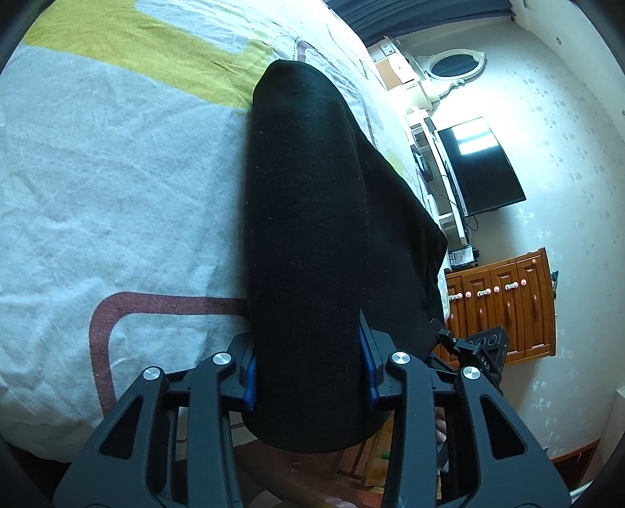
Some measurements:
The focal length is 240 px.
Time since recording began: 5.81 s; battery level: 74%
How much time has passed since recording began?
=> 5.81 s
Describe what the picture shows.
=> A gripper is holding a folded piece of black cloth over a bed with a patterned sheet.
i need the depth for point 518,248
=> I'd estimate 128.9 centimeters.
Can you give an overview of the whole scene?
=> This is a bedroom seen at a tilted angle, with a black folded cloth between gripper jaws on a pale bed sheet with yellow and maroon patterns. Beyond the bed are a TV, a brown wooden cabinet and white furniture against a pale patterned wall. A dark blue curtain hangs at the top.
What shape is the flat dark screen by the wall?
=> Rectangular
Which is further off, the black pants at 308,235 or point 224,426?
=> The black pants at 308,235 are deeper.
